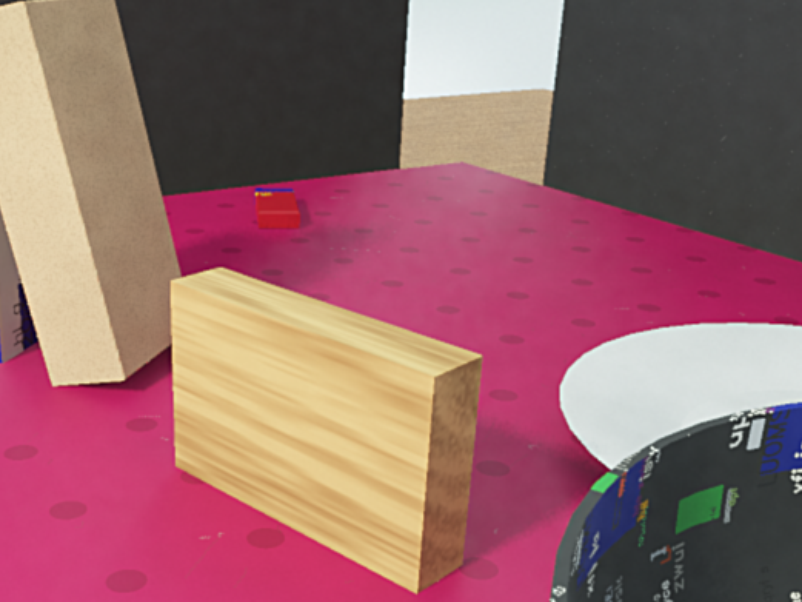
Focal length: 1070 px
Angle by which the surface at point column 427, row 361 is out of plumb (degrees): 90
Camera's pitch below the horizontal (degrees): 19
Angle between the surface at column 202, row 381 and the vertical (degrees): 0
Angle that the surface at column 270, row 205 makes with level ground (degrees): 1
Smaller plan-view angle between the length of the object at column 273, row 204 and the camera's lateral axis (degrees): 81
